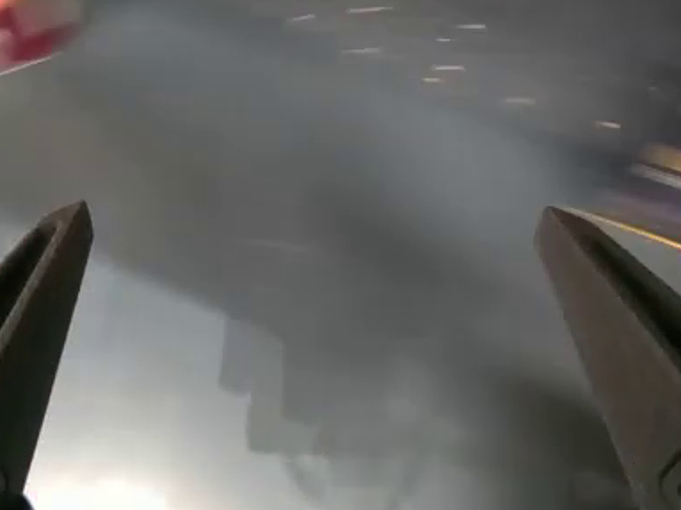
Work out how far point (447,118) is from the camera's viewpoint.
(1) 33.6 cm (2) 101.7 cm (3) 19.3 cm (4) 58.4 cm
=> 1
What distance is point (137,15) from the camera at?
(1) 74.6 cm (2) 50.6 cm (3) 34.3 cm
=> 3
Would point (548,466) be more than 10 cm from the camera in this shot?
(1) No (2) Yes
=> 2
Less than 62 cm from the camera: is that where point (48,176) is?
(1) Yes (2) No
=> 1
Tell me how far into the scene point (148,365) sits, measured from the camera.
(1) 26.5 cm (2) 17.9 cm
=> 1
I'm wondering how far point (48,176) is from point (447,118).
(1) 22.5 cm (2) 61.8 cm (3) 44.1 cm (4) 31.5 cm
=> 1
